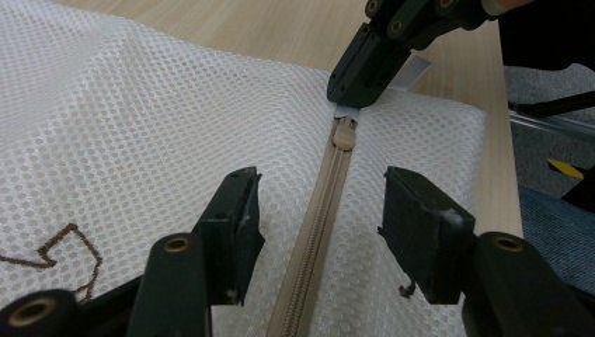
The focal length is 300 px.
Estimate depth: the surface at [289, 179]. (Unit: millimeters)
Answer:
~138 millimeters.
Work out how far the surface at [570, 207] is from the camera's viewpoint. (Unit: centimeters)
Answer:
~22.4 centimeters.
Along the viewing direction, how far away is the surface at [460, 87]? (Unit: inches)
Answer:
~7.6 inches.
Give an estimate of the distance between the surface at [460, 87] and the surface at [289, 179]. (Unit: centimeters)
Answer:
~13.4 centimeters.
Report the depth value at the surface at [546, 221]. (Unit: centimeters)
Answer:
~19.8 centimeters.
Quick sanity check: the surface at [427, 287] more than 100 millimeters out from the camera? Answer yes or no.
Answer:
No.
